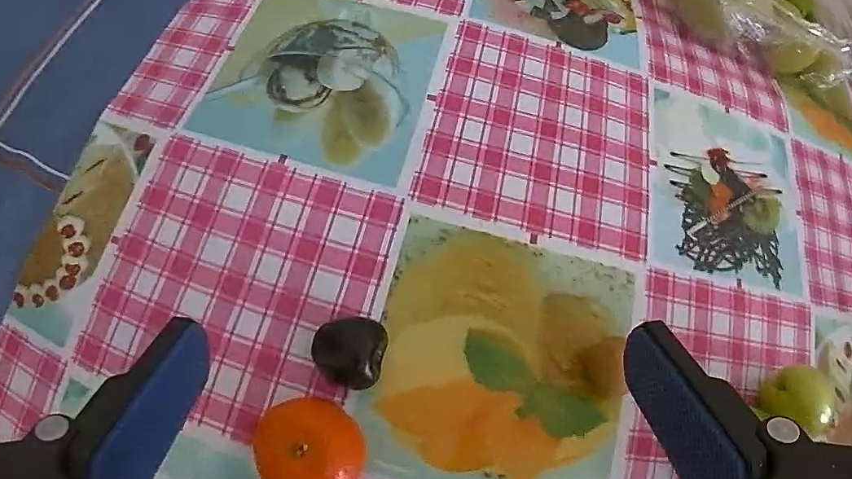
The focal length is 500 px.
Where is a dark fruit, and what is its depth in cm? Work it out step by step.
Pixel: (347, 345)
Edges: (313, 341), (382, 359)
Size in the image = √((382 − 313)² + (359 − 341)²) = 71 px
Actual size ≈ 2.7 cm
Distance from the camera = focal length × actual size ÷ size in the image = 500 × 2.7 ÷ 71 = 19.0 cm
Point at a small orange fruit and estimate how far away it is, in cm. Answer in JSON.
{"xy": [311, 451], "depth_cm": 14.3}
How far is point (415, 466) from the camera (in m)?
0.172
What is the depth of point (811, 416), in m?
0.157
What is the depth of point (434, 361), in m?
0.195
